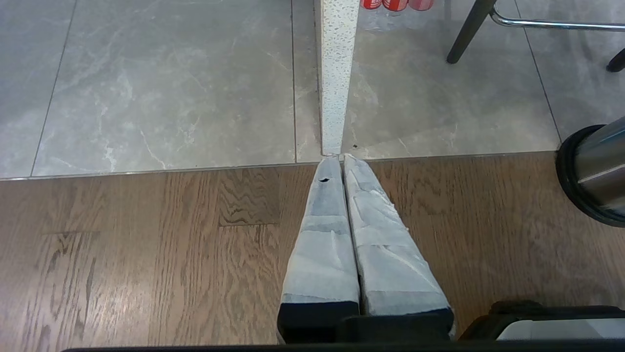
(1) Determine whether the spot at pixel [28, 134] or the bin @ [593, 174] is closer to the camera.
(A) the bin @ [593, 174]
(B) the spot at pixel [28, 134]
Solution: A
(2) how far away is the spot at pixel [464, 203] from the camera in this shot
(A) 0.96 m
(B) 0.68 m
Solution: B
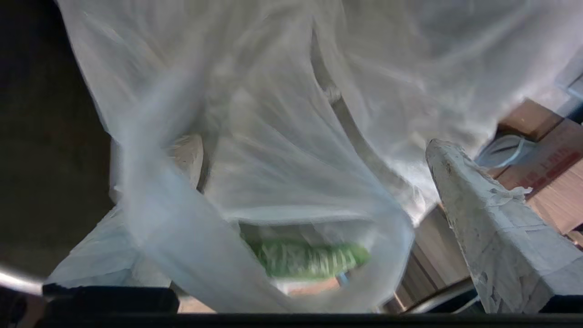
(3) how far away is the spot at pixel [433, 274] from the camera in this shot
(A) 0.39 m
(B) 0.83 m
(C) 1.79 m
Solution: A
